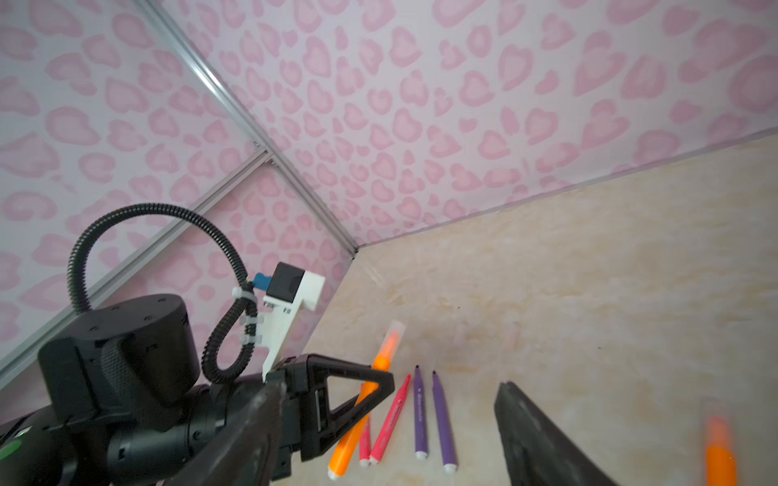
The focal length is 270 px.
With only the camera's flash lighting them and equally reflective surfaces, which should I tell someone will look brighter, the red pen seen at (393, 416) or the orange pen seen at (347, 446)?
A. the red pen
B. the orange pen
-> B
For an observer way out past the red pen seen at (393, 416) and the orange pen seen at (347, 446), facing the camera, which would be the background object, the orange pen seen at (347, 446) or the red pen seen at (393, 416)?
A. the orange pen
B. the red pen
-> A
